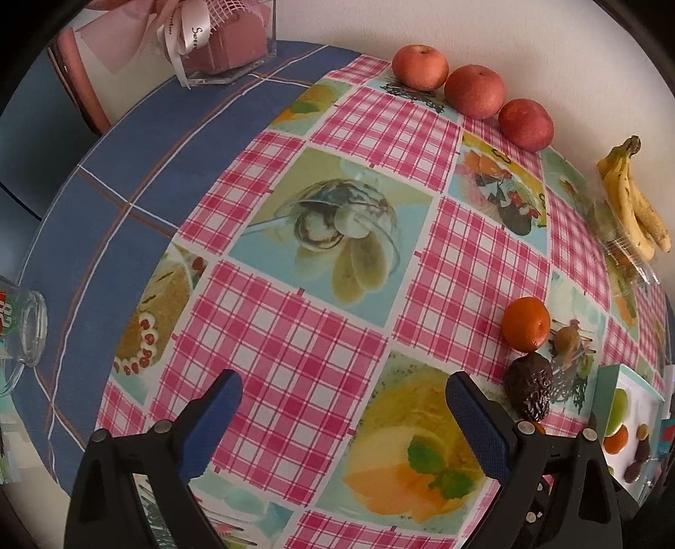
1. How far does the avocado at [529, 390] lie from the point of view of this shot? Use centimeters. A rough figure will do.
Roughly 13 cm.
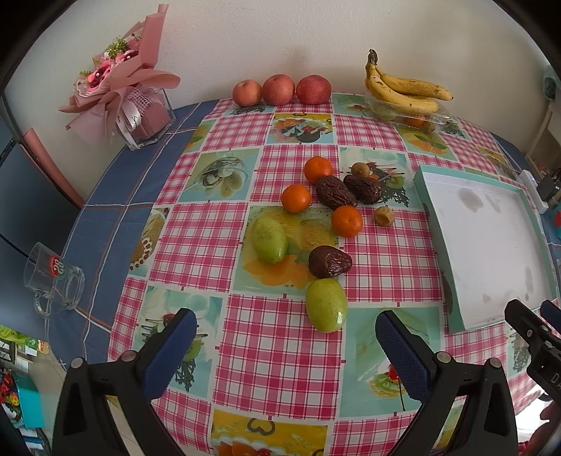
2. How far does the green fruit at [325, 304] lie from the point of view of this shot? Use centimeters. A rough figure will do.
Roughly 18 cm.
